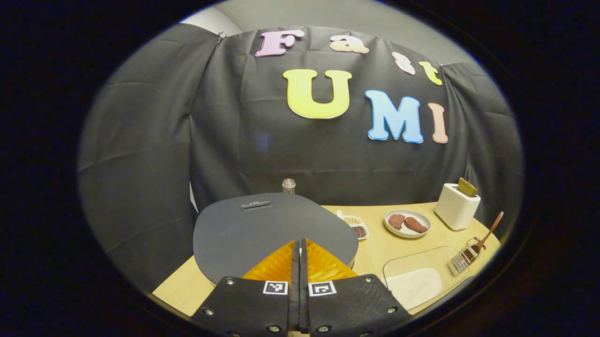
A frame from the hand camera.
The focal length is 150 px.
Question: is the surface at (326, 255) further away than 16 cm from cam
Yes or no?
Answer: no

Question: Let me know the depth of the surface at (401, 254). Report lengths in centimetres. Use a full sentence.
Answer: Along the camera's viewing axis, the surface at (401, 254) is 31.1 cm out.

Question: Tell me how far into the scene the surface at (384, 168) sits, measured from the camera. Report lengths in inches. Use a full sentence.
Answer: Looking through the camera, the surface at (384, 168) is about 28.1 in away.

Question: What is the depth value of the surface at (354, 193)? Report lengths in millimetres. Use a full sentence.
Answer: Along the camera's viewing axis, the surface at (354, 193) is 751 mm out.

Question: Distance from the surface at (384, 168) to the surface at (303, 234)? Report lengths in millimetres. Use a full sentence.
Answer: The estimated distance from the surface at (384, 168) to the surface at (303, 234) is 700 mm.

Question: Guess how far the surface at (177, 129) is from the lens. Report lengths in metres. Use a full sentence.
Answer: From where the picture was taken, the surface at (177, 129) is about 0.595 m away.

